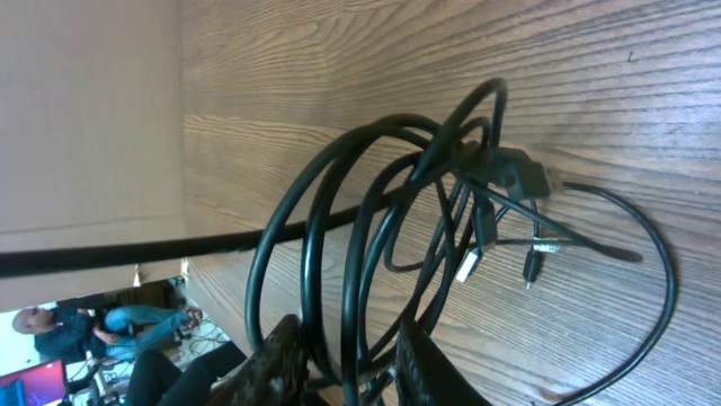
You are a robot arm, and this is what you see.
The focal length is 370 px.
Distance of point (560, 331) from the lens? A rough figure will do. Answer in a sentence.
From the lens, point (560, 331) is about 27 cm away.
depth from camera for point (127, 166)
A rough figure will do. Answer in a sentence.
The image puts point (127, 166) at a depth of 75 cm.
How far into the scene is point (519, 104), counting from the camera? A rough figure will do. Answer in a sentence.
In camera coordinates, point (519, 104) has a depth of 27 cm.
Which of these is closer to the viewer: point (175, 320) or point (212, 161)? Answer in a sentence.
Checking point (175, 320) against point (212, 161), the one with less depth is point (212, 161).
How far apart, point to point, are point (83, 31) and point (127, 166)? A rough figure will do. Answer in a sentence.
Taking depth into account, point (83, 31) and point (127, 166) are 26 cm apart.
